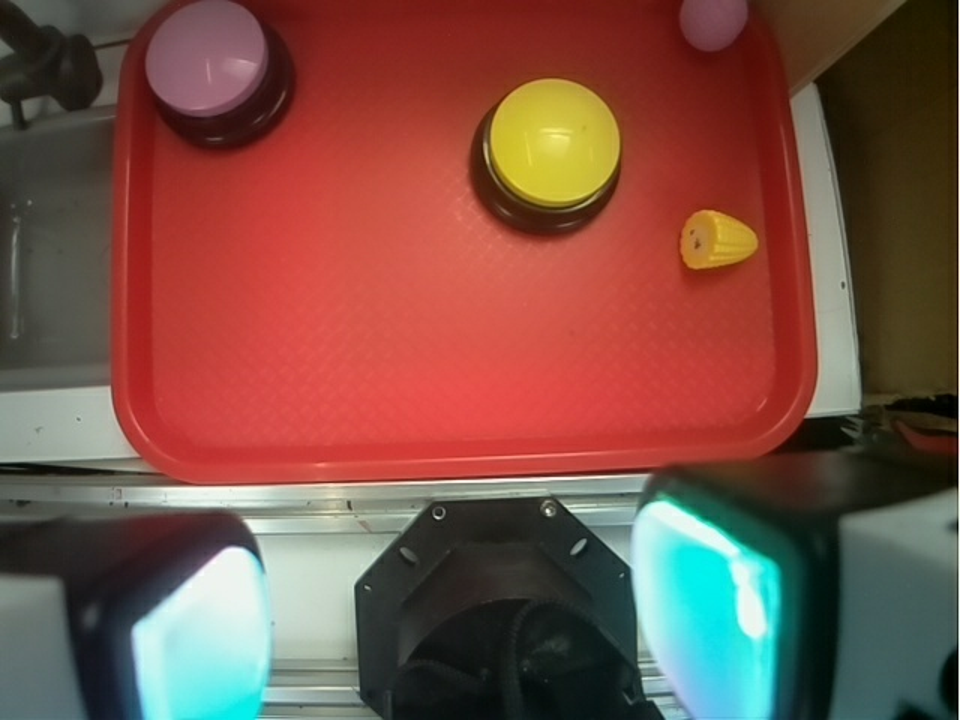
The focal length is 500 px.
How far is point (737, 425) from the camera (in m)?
0.292
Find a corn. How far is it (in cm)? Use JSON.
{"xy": [716, 240], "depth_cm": 27.1}
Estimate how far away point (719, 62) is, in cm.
30.2
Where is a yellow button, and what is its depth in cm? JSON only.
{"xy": [552, 146], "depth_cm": 25.4}
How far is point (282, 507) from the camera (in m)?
0.278
